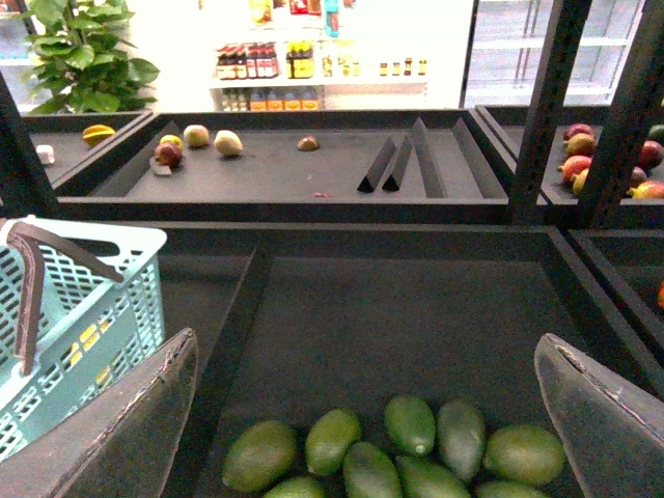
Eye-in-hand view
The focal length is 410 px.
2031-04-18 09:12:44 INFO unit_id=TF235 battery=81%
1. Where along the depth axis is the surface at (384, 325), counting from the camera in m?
0.695
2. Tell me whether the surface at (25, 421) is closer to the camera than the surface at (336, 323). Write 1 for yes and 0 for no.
1
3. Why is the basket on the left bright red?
It isn't red; it's pale green.
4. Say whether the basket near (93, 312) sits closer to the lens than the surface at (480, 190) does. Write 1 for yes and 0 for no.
1
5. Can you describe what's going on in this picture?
Several dark green fruits that look like avocados or mangoes lie in a mostly empty black display bin, between two gripper fingers at the edges of the view. A pale green basket with a brown handle sits on the left. Behind are more bins with a few pieces of fruit, a leafy plant and lit shelves of bottles.
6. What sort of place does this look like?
It looks like the produce section of a grocery store.
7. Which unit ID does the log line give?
TF235
